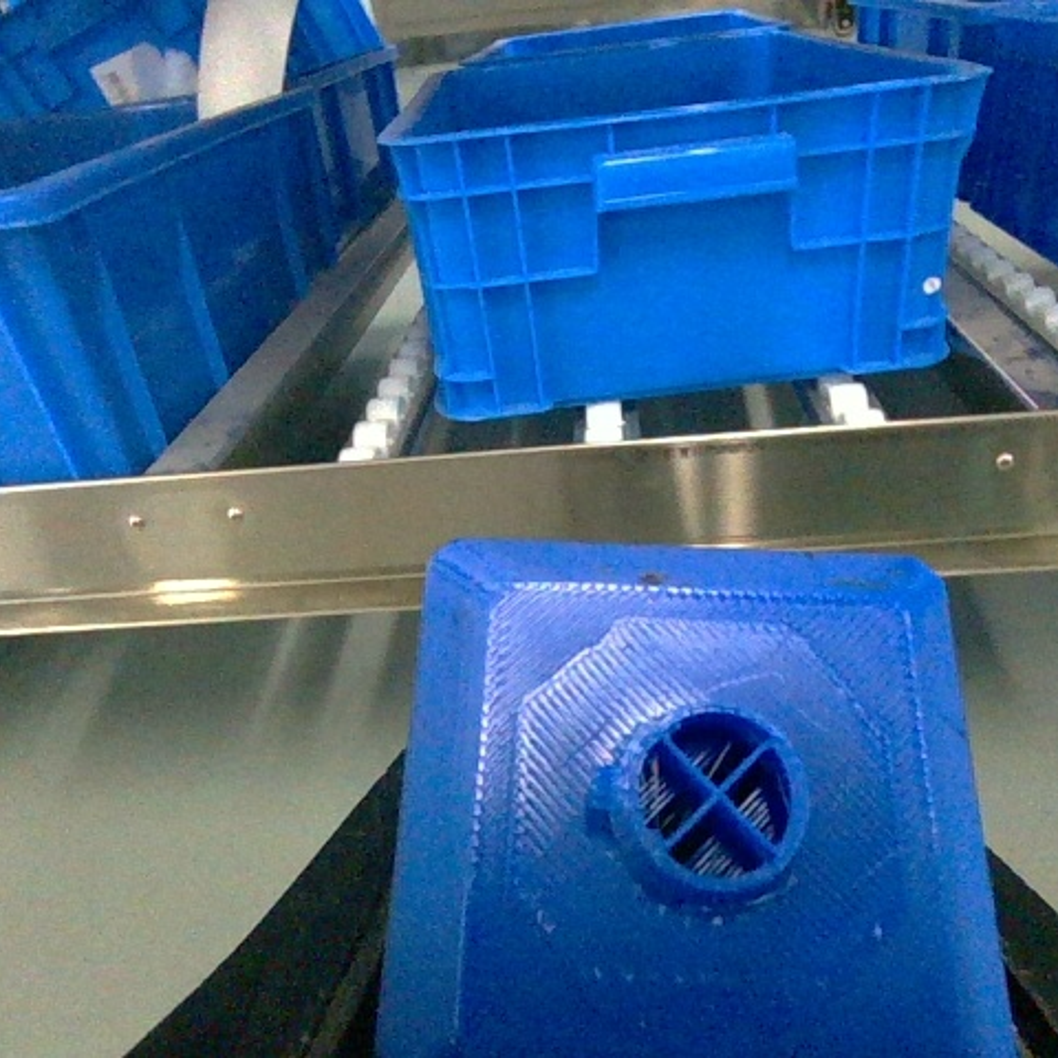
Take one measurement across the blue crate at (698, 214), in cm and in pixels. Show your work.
Actual size ≈ 29.6 cm
Edges: (417, 248), (956, 184)
Size in the image = √((956 − 417)² + (248 − 184)²) = 543 px
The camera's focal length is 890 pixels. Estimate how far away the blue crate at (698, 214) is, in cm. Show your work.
Depth = focal length × actual size / size in the image = 890 × 29.6 / 543 = 48.5 cm
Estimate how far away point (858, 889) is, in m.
0.06
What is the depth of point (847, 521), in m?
0.48
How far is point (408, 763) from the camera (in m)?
0.07
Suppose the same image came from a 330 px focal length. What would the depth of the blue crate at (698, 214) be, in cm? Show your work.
Depth = focal length × actual size / size in the image = 330 × 29.6 / 543 = 18.0 cm
